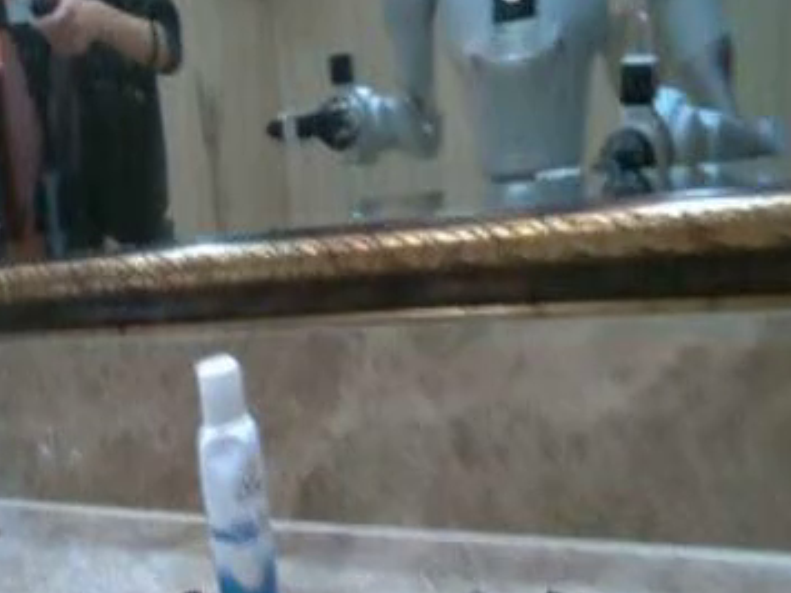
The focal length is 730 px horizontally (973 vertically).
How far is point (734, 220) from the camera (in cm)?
42.4
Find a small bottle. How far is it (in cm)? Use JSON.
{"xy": [229, 443], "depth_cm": 43.9}
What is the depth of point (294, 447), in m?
0.579
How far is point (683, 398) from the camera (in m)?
0.465
